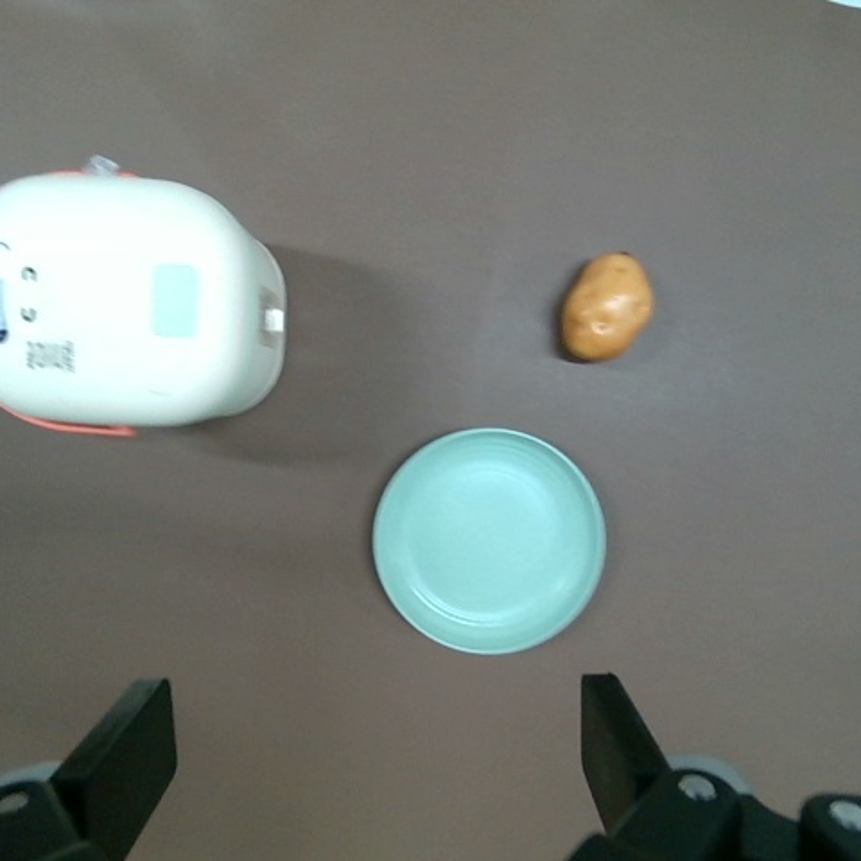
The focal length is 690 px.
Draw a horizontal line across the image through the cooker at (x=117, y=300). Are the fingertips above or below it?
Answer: below
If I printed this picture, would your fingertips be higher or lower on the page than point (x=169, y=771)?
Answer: higher
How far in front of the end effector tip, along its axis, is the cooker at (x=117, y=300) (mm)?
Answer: 294 mm
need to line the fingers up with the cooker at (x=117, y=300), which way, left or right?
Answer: left
